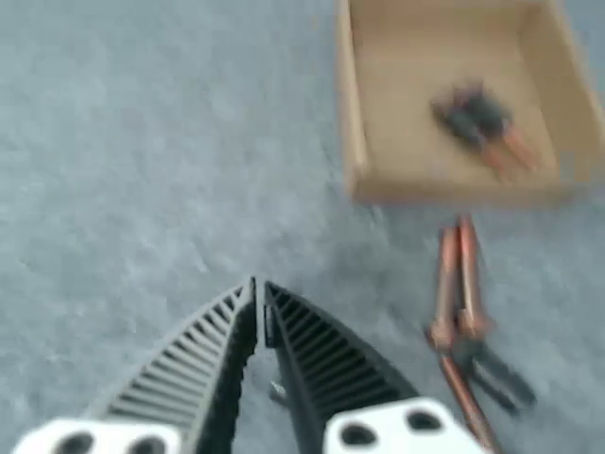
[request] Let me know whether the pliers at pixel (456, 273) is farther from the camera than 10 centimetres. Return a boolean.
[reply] true
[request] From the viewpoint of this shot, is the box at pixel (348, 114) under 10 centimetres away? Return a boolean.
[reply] false
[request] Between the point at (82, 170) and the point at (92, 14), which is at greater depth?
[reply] the point at (92, 14)
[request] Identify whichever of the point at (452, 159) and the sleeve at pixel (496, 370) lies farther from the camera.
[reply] the point at (452, 159)
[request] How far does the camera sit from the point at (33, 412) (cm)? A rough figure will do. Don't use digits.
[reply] twenty-one centimetres
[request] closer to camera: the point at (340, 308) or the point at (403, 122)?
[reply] the point at (340, 308)
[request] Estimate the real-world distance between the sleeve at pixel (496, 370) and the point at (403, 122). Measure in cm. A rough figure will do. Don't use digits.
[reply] fifteen centimetres
